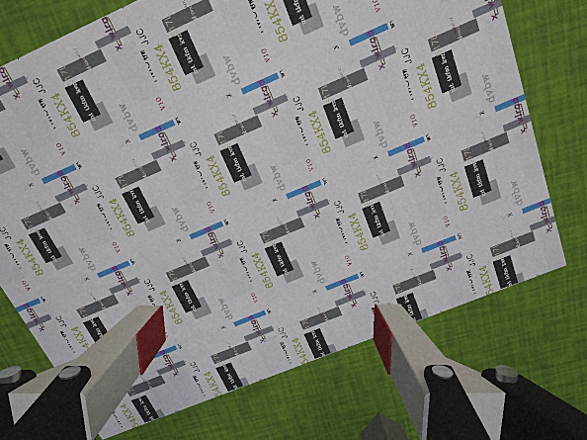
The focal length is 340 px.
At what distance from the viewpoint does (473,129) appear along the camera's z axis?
0.17 m

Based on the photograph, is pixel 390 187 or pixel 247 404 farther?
pixel 247 404

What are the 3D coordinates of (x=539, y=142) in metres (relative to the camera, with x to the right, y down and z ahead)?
(0.127, -0.040, 0.176)

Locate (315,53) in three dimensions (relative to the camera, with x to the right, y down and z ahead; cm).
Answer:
(1.1, -8.1, 16.3)

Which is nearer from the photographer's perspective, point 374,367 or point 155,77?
point 155,77

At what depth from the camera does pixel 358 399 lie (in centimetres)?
20.8

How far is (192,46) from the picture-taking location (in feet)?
0.53

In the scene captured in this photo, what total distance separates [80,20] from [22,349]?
18.4 centimetres

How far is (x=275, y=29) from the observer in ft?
0.52

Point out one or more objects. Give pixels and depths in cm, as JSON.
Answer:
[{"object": "block", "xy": [385, 438], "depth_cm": 19.2}]

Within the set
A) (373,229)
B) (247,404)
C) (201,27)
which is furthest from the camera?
(247,404)

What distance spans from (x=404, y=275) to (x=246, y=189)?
10.0 centimetres

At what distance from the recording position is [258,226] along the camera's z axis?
181 mm

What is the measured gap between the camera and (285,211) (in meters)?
0.18

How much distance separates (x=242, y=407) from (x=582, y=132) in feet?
0.80

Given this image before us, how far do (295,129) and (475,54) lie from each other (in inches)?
3.72

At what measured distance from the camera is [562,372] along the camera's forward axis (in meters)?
0.21

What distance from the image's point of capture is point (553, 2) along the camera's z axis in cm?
16.1
